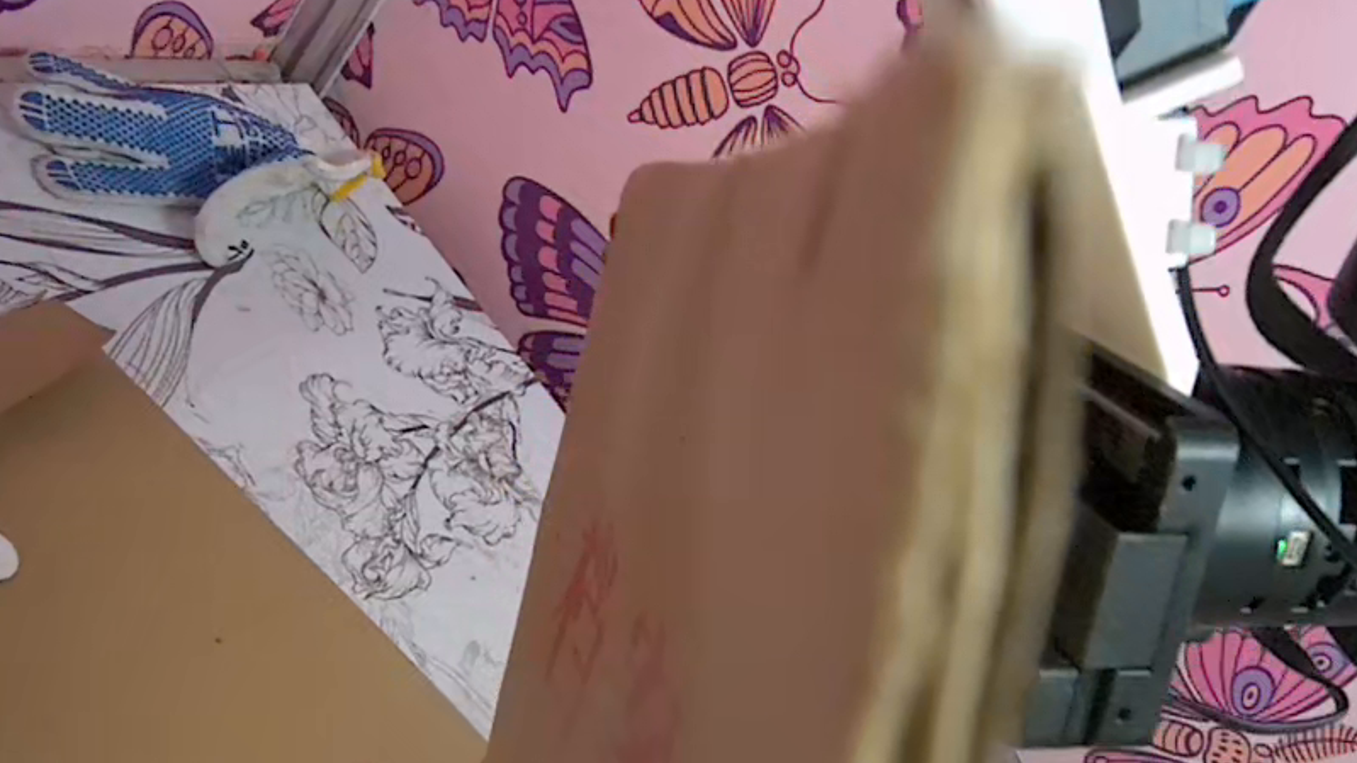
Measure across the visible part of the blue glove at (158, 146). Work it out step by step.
Physical size ≈ 13.1 cm
Opposite edges: (7, 113), (250, 167)
Size in pixels = sqrt((250 - 7)^2 + (167 - 113)^2) = 249 px
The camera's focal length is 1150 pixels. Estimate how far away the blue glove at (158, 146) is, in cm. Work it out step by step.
Distance = focal length * physical size / size in pixels = 1150 * 13.1 / 249 = 60.5 cm
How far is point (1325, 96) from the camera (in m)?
0.620
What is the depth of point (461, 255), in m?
0.865
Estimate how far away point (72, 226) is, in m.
0.593
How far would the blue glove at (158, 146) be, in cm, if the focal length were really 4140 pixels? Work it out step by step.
Distance = focal length * physical size / size in pixels = 4140 * 13.1 / 249 = 217.8 cm
